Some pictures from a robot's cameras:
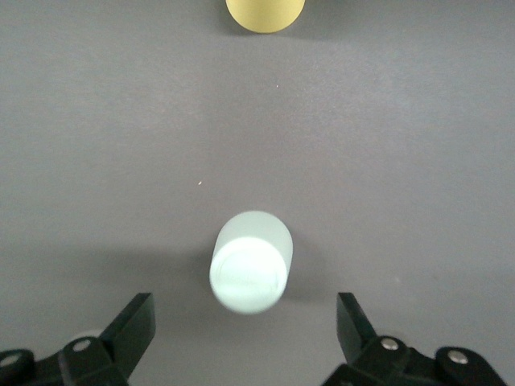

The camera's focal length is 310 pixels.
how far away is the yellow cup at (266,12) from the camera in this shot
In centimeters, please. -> roughly 26.3 centimeters
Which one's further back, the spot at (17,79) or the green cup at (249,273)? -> the spot at (17,79)
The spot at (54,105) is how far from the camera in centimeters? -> roughly 30.3 centimeters
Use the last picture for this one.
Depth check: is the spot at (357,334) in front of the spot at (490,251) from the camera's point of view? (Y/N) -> Y
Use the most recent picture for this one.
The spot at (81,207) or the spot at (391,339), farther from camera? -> the spot at (81,207)
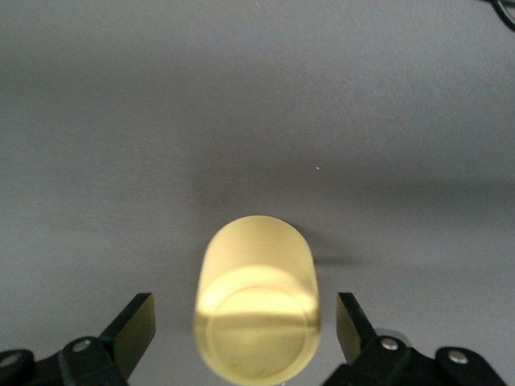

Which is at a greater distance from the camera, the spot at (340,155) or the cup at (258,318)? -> the spot at (340,155)
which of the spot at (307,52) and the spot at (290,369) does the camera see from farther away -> the spot at (307,52)
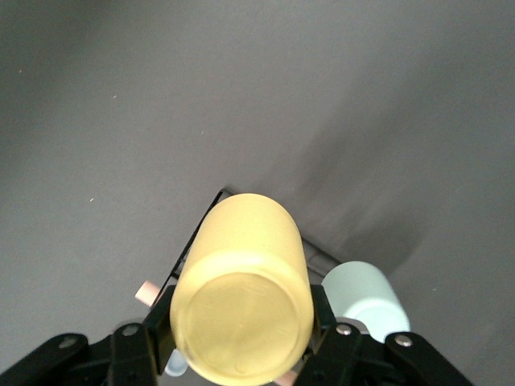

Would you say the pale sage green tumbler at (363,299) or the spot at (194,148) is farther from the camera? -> the spot at (194,148)
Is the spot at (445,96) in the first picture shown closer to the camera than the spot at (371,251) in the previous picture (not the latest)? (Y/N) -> N
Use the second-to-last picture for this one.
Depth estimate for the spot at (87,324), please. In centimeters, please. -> roughly 22.2 centimeters
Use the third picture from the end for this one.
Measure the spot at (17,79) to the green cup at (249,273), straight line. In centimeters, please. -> roughly 29.9 centimeters
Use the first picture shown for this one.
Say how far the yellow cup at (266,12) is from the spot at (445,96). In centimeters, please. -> roughly 18.3 centimeters
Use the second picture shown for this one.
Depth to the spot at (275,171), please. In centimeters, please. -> roughly 21.2 centimeters
